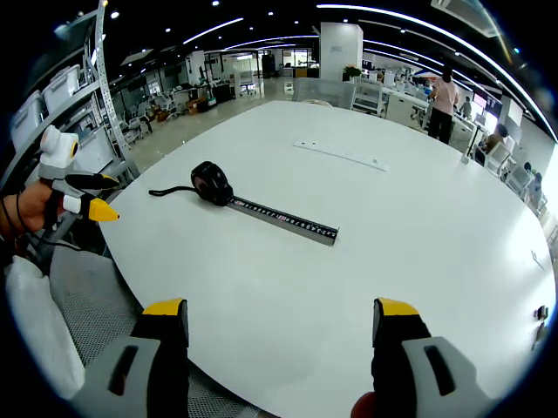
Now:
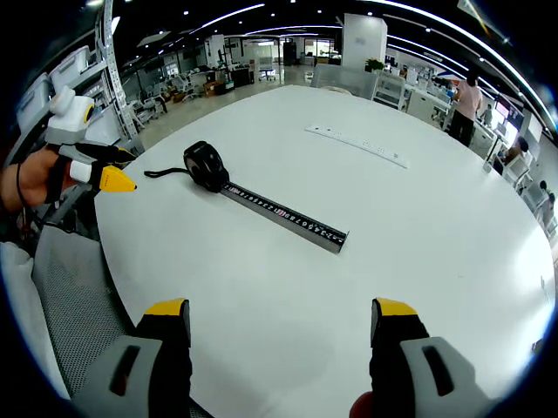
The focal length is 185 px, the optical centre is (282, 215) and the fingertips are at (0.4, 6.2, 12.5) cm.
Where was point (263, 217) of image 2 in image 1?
[266, 222]
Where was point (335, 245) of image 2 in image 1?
[329, 239]
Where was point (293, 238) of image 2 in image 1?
[292, 238]
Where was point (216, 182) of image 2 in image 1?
[222, 197]
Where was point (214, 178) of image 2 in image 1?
[221, 194]
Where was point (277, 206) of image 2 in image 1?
[278, 213]
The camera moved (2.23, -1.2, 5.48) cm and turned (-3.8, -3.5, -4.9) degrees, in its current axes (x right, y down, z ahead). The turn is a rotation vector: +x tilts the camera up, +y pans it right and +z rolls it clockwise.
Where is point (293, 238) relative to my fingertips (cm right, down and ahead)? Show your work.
In image 1: (292, 238)
Lens distortion: too large to triangulate
Depth by eye ≈ 26.1 cm
Right of the camera = (x - centre x) · depth / focal length = (293 - 282) · 26.1 / 185 = 1.6 cm
Down from the camera = (y - centre y) · depth / focal length = (238 - 215) · 26.1 / 185 = 3.2 cm
From the fingertips = (right, down, depth) - fingertips = (1.6, 3.2, 26.1) - (0.4, 6.2, 12.5) = (1.2, -3.0, 13.6) cm
Would closing now pinch that exact spot? no
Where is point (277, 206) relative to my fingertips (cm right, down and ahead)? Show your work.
In image 1: (278, 213)
Lens distortion: small
With the camera's turn undone = (278, 213) rotated by (3.8, 3.5, 4.9) degrees = (290, 201)
Disparity in x = 290 - 277 = 13 px
Pixels from centre = 290 - 282 = 8 px
Depth = (focal length · move right - pixels from centre · move ahead) / disparity = (185 · 2.23 - 8 · 5.48) / 13 = (412.55 - 43.84) / 13 = 368.71 / 13 = 28.4 cm
Right of the camera = (x - centre x) · depth / focal length = (277 - 282) · 28.4 / 185 = -0.8 cm
Down from the camera = (y - centre y) · depth / focal length = (206 - 215) · 28.4 / 185 = -1.4 cm
From the fingertips = (right, down, depth) - fingertips = (-0.8, -1.4, 28.4) - (0.4, 6.2, 12.5) = (-1.2, -7.6, 15.9) cm
Would closing now pinch that exact spot? no
